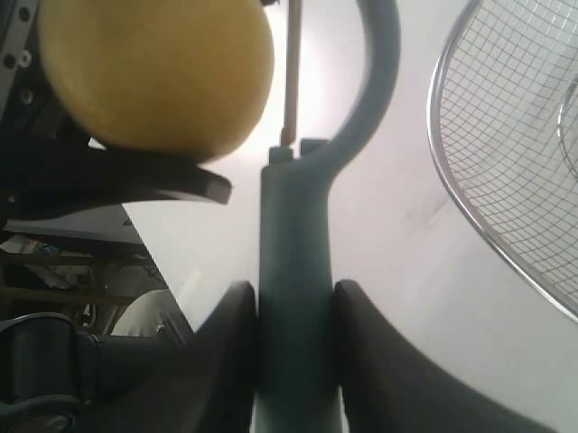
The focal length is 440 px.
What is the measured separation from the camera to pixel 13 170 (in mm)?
117

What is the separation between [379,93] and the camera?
115 mm

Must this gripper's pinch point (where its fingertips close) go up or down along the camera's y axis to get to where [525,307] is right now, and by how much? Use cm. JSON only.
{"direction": "down", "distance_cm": 2.7}

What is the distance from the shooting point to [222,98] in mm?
107

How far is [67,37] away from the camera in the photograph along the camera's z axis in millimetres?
97

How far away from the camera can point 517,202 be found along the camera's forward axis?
0.261m

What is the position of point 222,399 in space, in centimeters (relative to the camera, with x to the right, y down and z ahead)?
(-1.1, 3.4, 7.5)

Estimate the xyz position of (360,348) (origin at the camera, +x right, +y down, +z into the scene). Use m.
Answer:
(0.014, 0.029, 0.084)

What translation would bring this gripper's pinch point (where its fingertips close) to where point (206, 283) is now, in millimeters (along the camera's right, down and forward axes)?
(-91, 60, 365)

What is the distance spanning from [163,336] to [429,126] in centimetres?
35.7

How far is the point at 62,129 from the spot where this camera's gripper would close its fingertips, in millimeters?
102

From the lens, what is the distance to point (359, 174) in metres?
0.367

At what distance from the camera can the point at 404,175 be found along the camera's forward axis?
33.4cm

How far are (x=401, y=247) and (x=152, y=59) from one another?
25.4 centimetres

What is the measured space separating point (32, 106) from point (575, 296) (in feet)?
0.733

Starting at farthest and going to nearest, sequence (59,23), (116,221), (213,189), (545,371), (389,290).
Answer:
(116,221) → (389,290) → (545,371) → (213,189) → (59,23)

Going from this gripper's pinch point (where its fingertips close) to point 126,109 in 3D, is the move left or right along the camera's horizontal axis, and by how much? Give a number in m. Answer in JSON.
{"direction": "left", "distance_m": 0.038}

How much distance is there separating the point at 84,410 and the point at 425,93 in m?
0.377

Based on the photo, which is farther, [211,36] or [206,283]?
[206,283]

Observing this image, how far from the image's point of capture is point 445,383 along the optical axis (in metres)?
0.071

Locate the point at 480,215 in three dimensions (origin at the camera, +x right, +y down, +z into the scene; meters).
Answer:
(0.096, 0.009, 0.223)

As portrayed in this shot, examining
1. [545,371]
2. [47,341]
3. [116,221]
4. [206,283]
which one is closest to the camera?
[545,371]

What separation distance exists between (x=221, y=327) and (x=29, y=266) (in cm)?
218.0

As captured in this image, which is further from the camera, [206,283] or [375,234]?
[206,283]

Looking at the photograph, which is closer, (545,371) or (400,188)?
(545,371)

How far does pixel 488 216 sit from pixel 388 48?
0.184 metres

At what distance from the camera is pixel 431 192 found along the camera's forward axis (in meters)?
0.312
